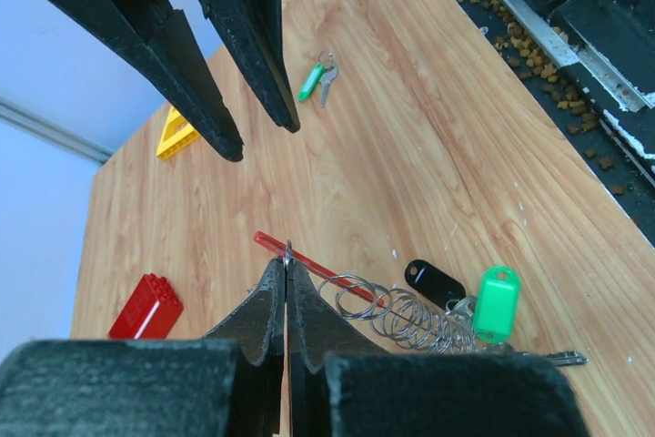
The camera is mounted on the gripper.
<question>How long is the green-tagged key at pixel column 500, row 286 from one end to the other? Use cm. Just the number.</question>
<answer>4.7</answer>
